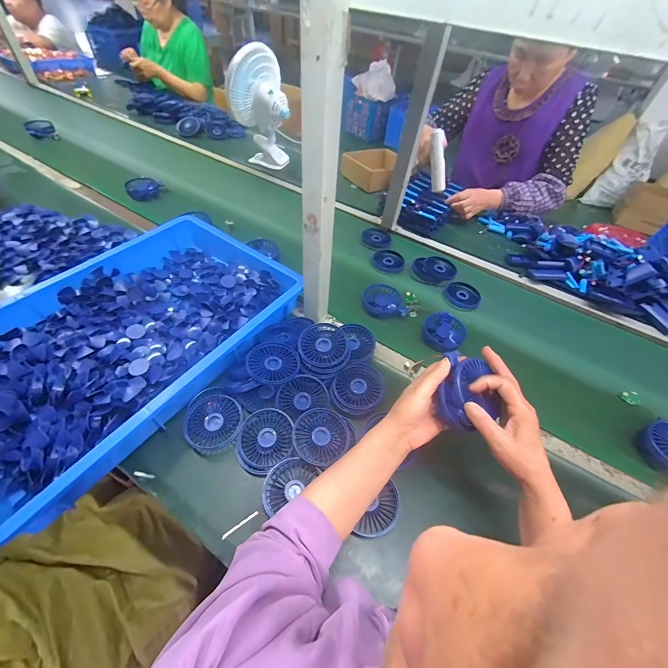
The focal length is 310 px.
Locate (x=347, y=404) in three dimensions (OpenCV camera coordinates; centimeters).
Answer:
(2.4, 11.9, 52.5)

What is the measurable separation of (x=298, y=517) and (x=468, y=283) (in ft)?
2.138

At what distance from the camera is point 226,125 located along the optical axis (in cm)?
116.5

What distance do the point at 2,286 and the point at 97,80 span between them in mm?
1594

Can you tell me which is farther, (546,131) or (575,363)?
(546,131)

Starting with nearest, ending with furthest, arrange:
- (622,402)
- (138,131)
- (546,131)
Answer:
1. (622,402)
2. (546,131)
3. (138,131)

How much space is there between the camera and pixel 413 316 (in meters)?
0.698

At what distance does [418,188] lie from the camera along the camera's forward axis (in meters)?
0.985

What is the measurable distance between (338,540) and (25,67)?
2.153 m

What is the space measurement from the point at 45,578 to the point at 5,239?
2.631 ft

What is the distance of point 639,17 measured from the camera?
24.2 centimetres

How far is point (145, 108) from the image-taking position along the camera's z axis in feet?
4.141

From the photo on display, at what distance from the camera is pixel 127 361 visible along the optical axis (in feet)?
1.693

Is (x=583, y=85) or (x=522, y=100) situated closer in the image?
(x=583, y=85)

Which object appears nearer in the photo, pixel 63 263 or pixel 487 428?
pixel 487 428

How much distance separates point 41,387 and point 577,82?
4.415 feet

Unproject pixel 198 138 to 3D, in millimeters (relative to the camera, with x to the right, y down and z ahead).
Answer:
(-511, -739, 1173)

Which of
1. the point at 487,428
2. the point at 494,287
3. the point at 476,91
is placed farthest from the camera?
the point at 476,91

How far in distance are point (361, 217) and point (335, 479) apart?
0.761 m

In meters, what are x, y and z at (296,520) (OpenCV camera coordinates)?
(-0.042, 0.210, 0.349)

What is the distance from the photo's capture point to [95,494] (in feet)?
2.787

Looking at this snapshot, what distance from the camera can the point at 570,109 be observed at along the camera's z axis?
0.844 meters

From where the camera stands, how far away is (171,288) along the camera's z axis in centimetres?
67.1
